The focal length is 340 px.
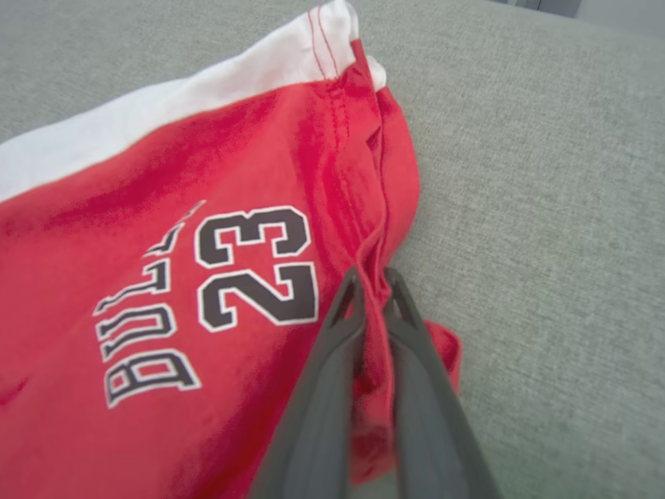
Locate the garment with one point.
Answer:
[125, 277]

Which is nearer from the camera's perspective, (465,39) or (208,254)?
(208,254)

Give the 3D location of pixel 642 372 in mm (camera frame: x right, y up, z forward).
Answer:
(89, -36, 89)

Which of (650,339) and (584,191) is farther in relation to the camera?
(584,191)

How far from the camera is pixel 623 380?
90 millimetres

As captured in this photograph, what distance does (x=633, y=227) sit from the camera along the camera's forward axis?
105 mm

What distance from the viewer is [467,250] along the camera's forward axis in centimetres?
11.2

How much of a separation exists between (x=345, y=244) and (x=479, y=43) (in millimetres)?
126

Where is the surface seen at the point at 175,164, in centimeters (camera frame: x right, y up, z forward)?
(-5.6, 3.1, 12.7)

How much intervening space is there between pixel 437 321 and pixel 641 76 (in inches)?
5.59

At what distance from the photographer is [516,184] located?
0.119m

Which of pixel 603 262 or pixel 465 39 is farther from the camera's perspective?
pixel 465 39

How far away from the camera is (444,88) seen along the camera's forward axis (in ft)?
0.469

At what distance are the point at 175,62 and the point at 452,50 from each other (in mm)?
139

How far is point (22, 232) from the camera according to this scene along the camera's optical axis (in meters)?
0.128

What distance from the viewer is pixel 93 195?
0.127m

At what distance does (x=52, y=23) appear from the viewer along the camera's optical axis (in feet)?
0.732

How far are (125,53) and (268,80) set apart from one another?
12.1 centimetres
